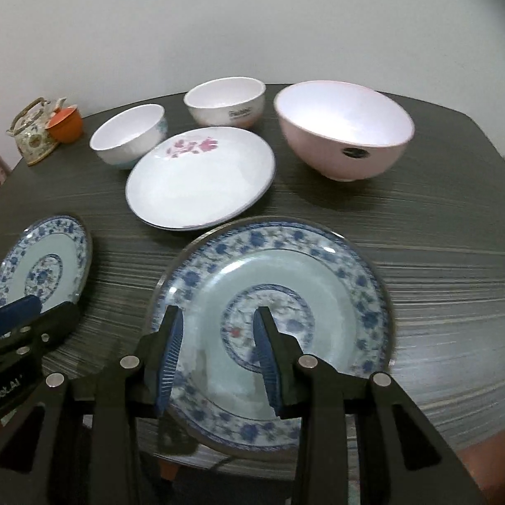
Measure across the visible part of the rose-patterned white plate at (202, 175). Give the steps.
Real span: about 16.5 cm
Opposite edges: (127, 203), (273, 154)
Span in the image = sqrt((273 - 127)^2 + (203 - 154)^2) = 154 px
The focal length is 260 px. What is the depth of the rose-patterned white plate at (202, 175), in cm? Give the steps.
Distance from the camera = focal length * real span / span in the image = 260 * 16.5 / 154 = 27.9 cm
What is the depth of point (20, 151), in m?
0.443
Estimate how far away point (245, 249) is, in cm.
22.3
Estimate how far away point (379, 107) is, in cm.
22.0
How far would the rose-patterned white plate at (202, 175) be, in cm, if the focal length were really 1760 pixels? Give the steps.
Distance from the camera = focal length * real span / span in the image = 1760 * 16.5 / 154 = 188.6 cm
